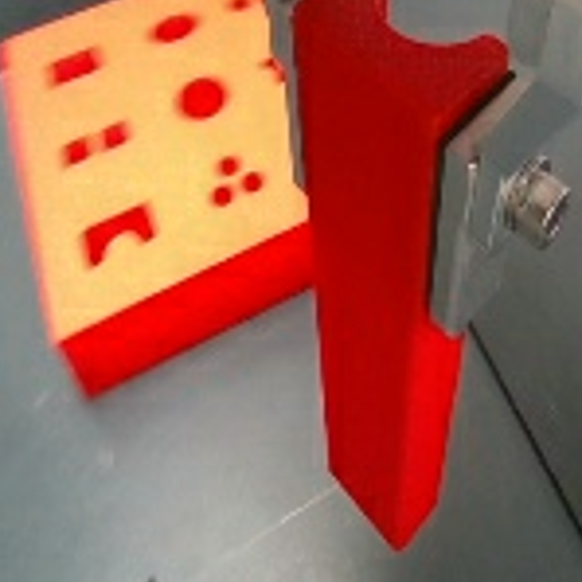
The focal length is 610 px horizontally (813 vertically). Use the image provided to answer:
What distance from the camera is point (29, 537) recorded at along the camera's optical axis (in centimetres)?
35.5

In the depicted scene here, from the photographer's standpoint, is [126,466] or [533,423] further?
[126,466]

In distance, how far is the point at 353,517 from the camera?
0.34m

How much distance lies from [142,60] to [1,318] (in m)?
0.17

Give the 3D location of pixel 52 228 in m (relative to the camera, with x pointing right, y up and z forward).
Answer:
(-0.145, 0.028, 0.395)

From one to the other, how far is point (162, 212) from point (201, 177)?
0.03 m

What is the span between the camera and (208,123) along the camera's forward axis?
1.405 feet

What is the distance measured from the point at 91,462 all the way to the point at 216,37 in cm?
24.9

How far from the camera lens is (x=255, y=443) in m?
0.37

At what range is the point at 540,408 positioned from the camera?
340 mm

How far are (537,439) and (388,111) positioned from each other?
268 millimetres

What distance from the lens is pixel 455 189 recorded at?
11.5cm

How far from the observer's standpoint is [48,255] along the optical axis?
0.39 meters

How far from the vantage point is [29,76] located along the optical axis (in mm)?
467

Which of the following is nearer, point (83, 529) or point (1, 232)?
point (83, 529)

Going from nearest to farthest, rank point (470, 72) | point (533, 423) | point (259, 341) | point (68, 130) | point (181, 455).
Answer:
1. point (470, 72)
2. point (533, 423)
3. point (181, 455)
4. point (259, 341)
5. point (68, 130)

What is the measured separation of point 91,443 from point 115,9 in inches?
10.31

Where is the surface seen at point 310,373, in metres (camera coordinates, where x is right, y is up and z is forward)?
(0.013, -0.039, 0.387)

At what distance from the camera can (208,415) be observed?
1.245ft

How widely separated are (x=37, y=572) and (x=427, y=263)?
0.30 meters

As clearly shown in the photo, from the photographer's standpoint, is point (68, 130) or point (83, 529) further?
point (68, 130)

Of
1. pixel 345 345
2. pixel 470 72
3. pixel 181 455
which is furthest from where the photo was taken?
pixel 181 455

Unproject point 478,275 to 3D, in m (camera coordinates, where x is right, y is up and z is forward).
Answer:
(0.041, 0.003, 0.130)
